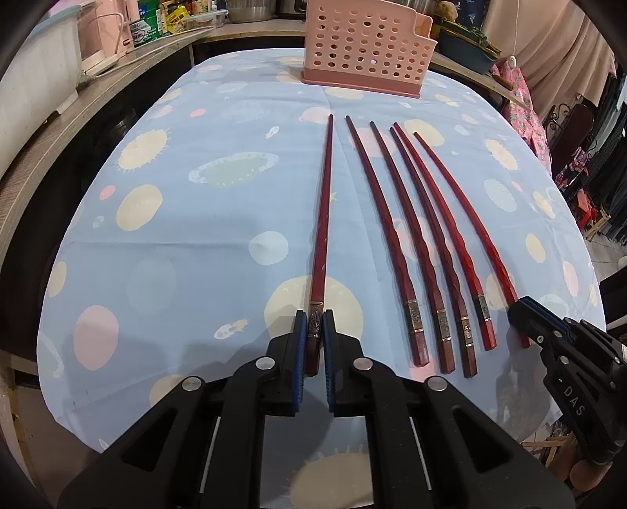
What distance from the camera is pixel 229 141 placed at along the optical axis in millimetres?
197

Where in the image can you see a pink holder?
[364, 47]

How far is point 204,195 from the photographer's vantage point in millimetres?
164

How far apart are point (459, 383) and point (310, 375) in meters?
0.09

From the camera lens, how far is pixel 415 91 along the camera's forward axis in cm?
28.6

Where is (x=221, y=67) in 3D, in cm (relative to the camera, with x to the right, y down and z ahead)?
(-16.8, -33.8, 31.5)

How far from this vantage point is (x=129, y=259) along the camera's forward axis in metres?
0.13

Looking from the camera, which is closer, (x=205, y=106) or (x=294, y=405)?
(x=294, y=405)

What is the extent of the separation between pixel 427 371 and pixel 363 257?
3.22 inches

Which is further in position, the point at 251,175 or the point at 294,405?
the point at 251,175

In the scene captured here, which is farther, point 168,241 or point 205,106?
point 205,106

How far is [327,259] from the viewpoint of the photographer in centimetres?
14.7

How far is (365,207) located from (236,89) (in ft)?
0.83

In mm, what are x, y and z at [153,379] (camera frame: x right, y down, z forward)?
(-92, 72, 101)

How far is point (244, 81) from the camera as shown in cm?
27.2

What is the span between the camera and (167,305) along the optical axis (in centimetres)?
12.4

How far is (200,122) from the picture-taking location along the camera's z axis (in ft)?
0.70

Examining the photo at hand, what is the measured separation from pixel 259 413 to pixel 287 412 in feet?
0.04
